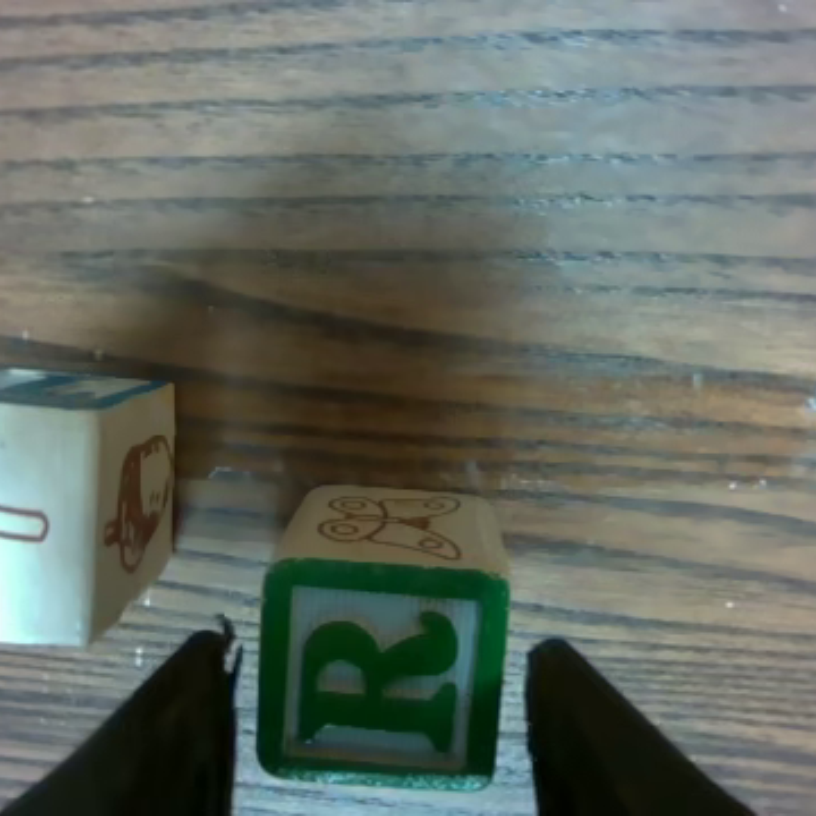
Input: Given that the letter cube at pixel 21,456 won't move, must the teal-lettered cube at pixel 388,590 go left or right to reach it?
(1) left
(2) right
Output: (1) left
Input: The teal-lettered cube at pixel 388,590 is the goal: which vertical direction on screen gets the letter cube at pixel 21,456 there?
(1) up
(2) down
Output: (2) down
